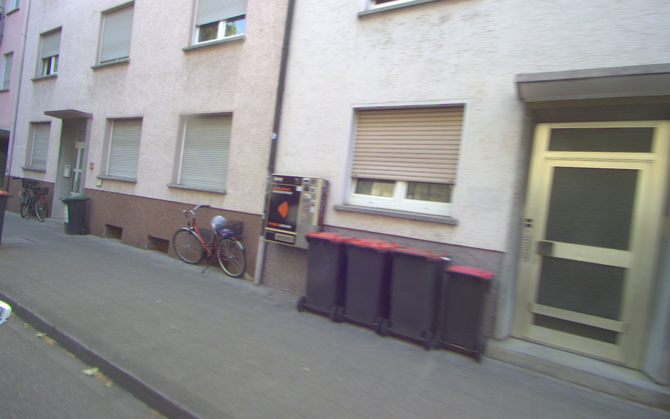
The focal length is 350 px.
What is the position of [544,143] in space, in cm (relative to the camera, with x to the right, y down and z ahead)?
(248, -75, 412)

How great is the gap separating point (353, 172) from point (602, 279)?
3.28 meters

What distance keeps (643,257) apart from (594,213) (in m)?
0.60

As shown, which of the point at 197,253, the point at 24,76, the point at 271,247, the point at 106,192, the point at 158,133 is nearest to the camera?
the point at 271,247

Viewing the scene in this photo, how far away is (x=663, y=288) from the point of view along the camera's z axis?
131 inches

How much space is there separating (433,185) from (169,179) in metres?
5.43

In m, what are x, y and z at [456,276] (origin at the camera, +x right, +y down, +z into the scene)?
(1.30, 0.70, 3.70)

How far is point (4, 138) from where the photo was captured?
13.8 metres

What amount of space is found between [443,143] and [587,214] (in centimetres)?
178

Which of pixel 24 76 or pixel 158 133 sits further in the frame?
pixel 24 76

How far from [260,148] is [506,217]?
13.1ft

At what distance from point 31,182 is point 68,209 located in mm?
3934

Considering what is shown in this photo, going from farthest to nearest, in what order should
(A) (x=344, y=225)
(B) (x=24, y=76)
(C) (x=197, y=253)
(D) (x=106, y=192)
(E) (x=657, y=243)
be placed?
(B) (x=24, y=76)
(D) (x=106, y=192)
(C) (x=197, y=253)
(A) (x=344, y=225)
(E) (x=657, y=243)

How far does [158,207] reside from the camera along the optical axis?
7471mm

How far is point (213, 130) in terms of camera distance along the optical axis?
6951mm

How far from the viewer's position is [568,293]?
12.7ft

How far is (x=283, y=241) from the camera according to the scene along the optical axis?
17.3 ft

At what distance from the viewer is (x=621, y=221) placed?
12.1ft

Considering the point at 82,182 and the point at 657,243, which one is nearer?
the point at 657,243

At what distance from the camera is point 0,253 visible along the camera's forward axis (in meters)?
6.18

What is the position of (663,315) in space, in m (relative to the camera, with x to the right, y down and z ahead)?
(3.14, 0.97, 3.27)

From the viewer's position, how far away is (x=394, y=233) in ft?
15.4

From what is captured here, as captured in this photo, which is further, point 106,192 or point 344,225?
point 106,192
